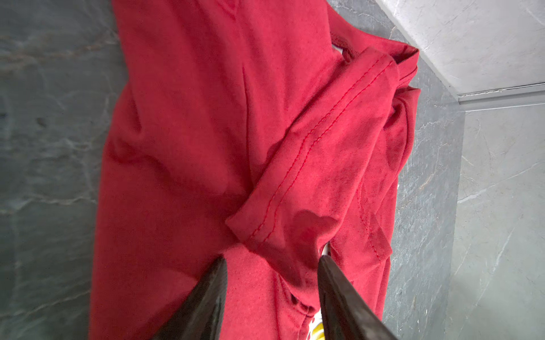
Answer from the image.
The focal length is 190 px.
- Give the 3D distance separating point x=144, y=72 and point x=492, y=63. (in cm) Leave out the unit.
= 49.3
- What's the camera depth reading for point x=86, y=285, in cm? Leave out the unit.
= 6.7
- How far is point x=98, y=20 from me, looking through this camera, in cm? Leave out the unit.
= 6.5
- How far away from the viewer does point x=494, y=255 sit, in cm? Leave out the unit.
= 43.9
